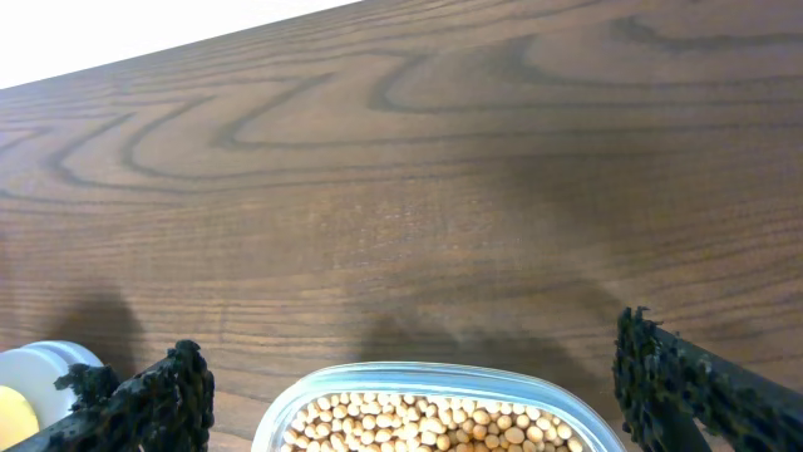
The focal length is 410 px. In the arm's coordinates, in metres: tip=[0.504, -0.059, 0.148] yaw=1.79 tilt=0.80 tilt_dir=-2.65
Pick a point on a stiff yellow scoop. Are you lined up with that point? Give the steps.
Stiff yellow scoop: at (20, 432)
Where the gripper would land if it went straight down: (453, 369)
Offset right in the image ≈ -0.271 m
Offset up in the image ≈ -0.039 m
Image right, in the arm's axes = (cos(yaw), sin(yaw)) = (cos(1.79), sin(1.79)) = (-0.217, 0.976)
Image up, in the arm's axes = (-sin(yaw), cos(yaw)) = (-0.976, -0.217)
Move = offset right × image right + offset up × image up = -0.271 × (-0.217, 0.976) + (-0.039) × (-0.976, -0.217) = (0.097, -0.256) m
Goal = tip + move = (0.504, -0.059) + (0.097, -0.256) = (0.601, -0.315) m
Distance to move = √(0.097² + (-0.256)²) = 0.274 m
Lined up (within 0.02 m)? 0.274 ≥ 0.02, so no
